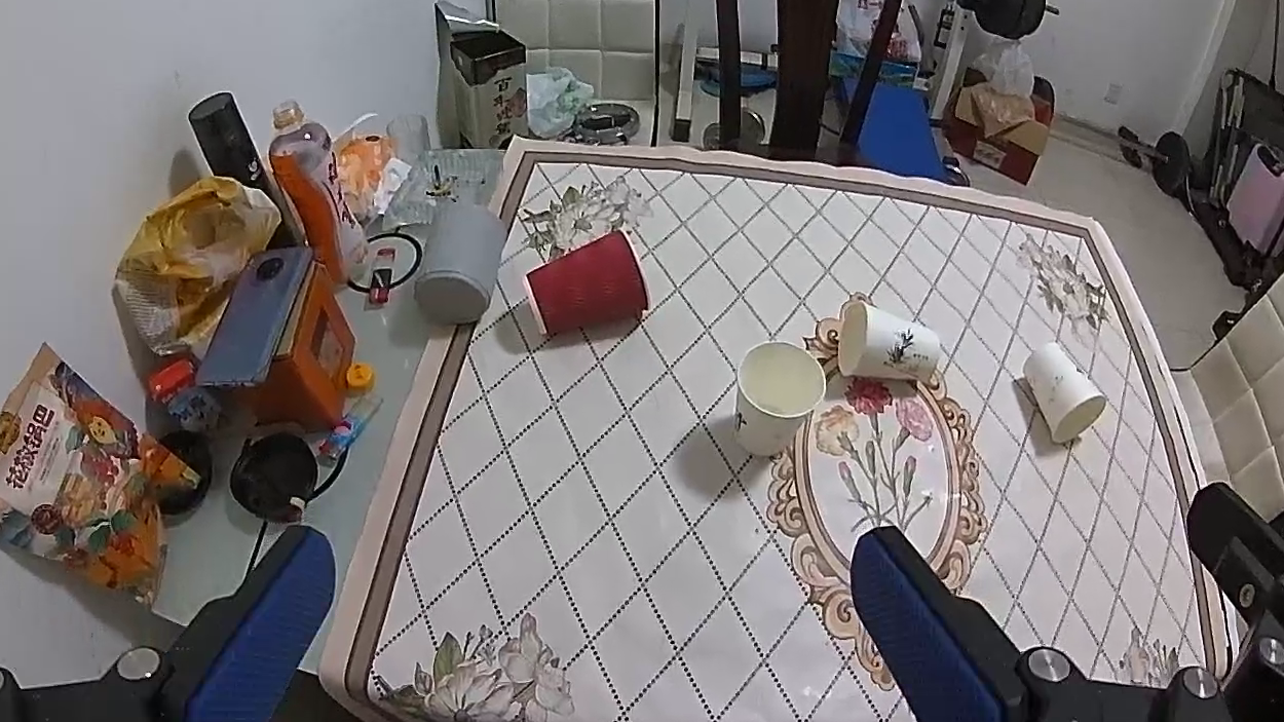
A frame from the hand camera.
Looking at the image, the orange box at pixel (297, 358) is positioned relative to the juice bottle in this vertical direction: down.
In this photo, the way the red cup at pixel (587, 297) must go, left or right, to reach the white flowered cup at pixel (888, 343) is right.
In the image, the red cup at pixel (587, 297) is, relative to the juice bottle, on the right.
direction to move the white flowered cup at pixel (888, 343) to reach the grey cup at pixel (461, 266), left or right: left
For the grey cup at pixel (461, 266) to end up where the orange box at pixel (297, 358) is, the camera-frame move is 12.8 cm to the left, 9.0 cm down and 10.6 cm back.
